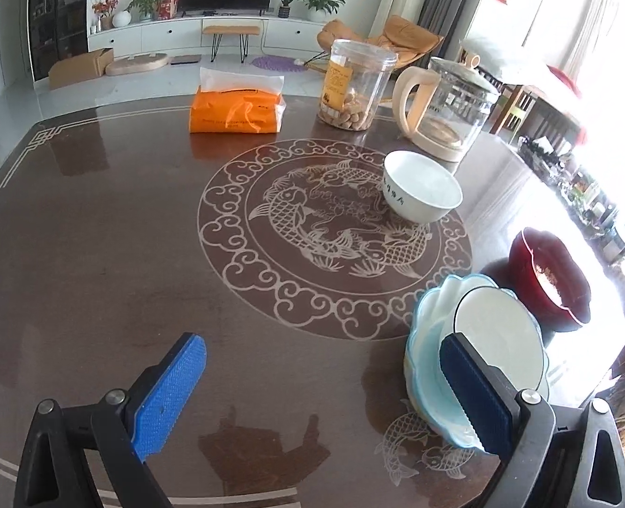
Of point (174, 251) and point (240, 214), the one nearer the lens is point (174, 251).
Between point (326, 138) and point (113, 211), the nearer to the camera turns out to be point (113, 211).
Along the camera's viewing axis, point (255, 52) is 2168 millimeters out.
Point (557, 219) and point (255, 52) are 2689 millimeters apart.
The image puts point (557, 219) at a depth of 518 millimeters.
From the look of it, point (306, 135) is 453 millimeters from the camera.
